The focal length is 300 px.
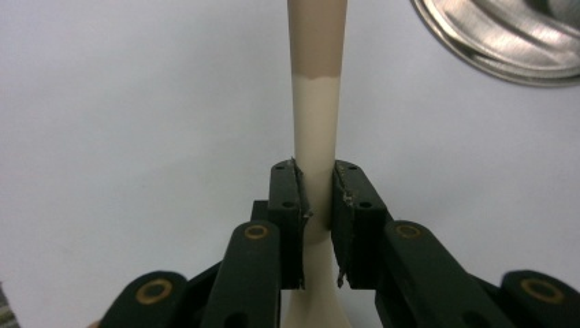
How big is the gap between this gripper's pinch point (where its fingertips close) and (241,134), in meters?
0.048

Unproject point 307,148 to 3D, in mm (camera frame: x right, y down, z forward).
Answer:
(5, -5, 92)

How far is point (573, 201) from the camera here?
143 millimetres

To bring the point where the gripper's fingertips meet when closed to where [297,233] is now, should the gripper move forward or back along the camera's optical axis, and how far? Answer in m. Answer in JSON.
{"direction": "back", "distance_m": 0.035}

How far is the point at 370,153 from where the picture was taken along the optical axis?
143mm

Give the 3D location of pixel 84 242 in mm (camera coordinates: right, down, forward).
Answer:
(-93, 35, 133)

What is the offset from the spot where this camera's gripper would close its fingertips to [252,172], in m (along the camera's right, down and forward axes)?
(-0.027, 0.002, 0.028)

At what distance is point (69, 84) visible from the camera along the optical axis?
5.63 inches

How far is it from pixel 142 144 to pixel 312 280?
9.9cm

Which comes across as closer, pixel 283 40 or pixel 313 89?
pixel 313 89

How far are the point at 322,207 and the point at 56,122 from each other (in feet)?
0.435

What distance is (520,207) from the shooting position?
0.142m

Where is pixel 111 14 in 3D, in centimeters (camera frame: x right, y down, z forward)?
(-9.0, -7.6, 15.0)

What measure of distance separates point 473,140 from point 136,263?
6.69 inches

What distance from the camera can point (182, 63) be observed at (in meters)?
0.146

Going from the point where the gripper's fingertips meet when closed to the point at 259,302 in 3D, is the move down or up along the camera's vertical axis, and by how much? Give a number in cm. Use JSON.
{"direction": "down", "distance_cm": 2.2}

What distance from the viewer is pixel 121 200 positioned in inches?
5.36

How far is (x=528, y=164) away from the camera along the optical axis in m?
0.145

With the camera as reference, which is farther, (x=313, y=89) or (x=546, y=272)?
(x=546, y=272)

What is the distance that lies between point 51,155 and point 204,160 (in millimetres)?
72

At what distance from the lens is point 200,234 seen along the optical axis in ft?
0.443

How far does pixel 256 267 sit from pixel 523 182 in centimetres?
14.7

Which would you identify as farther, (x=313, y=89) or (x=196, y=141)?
(x=196, y=141)

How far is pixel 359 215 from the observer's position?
0.076 meters

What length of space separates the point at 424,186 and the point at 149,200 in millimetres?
129
